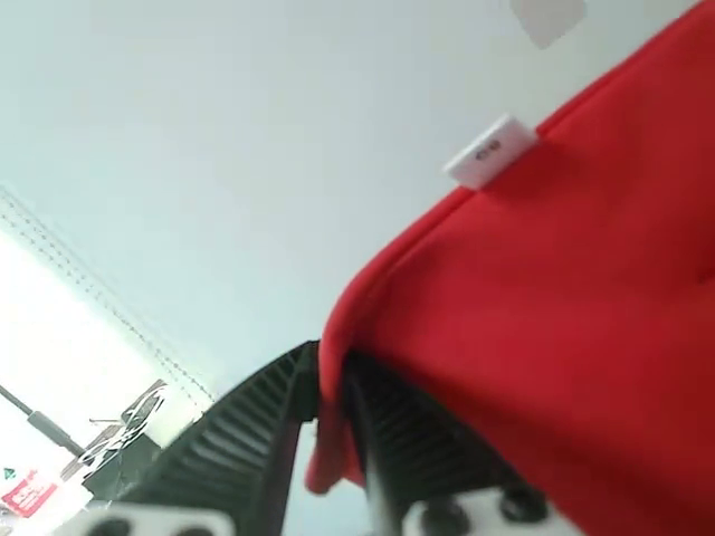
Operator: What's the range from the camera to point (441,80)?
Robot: 20.1 inches
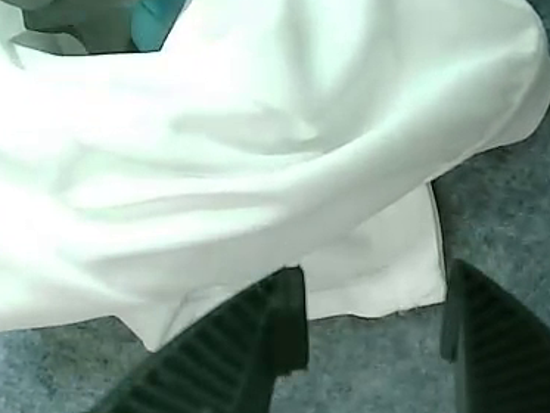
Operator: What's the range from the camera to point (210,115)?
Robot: 6.3 inches
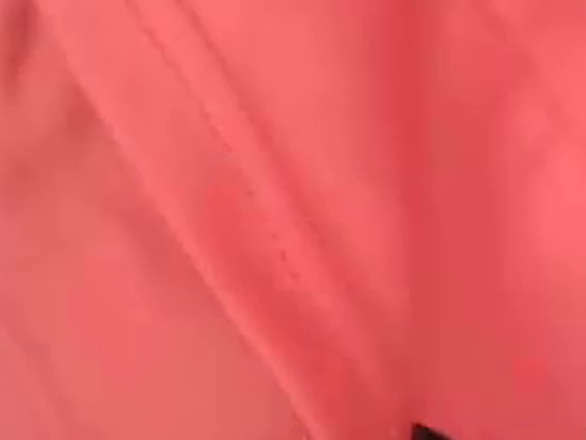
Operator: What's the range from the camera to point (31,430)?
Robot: 8.4 inches
